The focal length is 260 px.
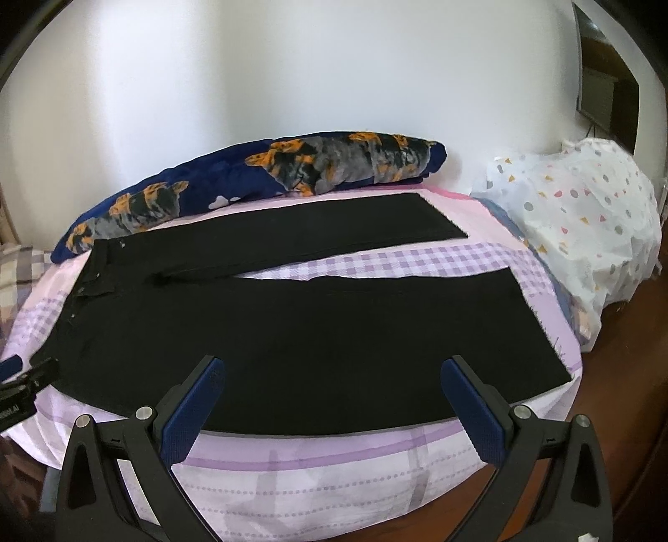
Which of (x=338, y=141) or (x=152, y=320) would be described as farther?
(x=338, y=141)

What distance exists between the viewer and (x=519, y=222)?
21.47 inches

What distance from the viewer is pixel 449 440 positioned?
0.18m

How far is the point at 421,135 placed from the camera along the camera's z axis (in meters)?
0.60

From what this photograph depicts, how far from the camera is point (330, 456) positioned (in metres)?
0.18

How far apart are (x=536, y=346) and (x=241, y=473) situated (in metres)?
0.34

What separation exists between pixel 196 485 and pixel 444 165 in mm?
874

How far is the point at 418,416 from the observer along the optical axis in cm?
19.8

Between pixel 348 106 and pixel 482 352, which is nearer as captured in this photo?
pixel 482 352

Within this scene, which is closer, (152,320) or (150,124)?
(152,320)

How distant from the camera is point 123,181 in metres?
0.52

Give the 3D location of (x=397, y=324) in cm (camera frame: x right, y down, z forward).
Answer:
(7.2, 4.6, 27.7)

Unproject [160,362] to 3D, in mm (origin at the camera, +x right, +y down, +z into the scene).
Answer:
(-196, 91, 238)

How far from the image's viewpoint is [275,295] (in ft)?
1.03

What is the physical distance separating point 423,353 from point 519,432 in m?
0.20

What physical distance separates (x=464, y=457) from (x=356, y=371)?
134mm

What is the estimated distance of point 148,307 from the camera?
0.29 meters
